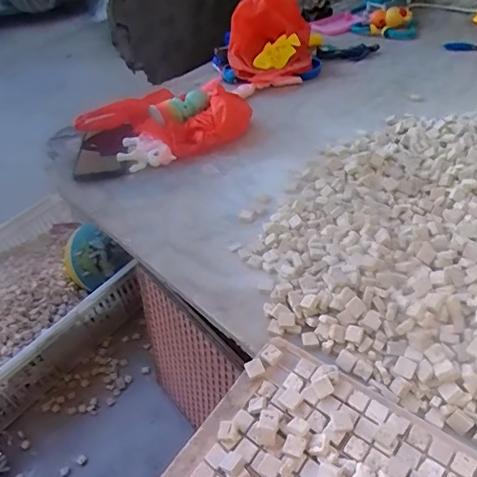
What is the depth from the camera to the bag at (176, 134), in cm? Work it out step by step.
Edge pixels: (74, 127), (251, 108)
Actual size parallel to the image plane ≈ 28.9 cm
Size in pixels = sqrt((251 - 74)^2 + (127 - 108)^2) = 178 px
Focal length ≈ 460 px
Distance from the camera = focal length * actual size / size in pixels = 460 * 28.9 / 178 = 74.7 cm
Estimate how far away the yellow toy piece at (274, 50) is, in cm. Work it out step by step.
Edge pixels: (293, 33), (263, 70)
Actual size parallel to the image plane ≈ 9.1 cm
Size in pixels = sqrt((293 - 263)^2 + (70 - 33)^2) = 48 px
Distance from the camera = focal length * actual size / size in pixels = 460 * 9.1 / 48 = 87.2 cm
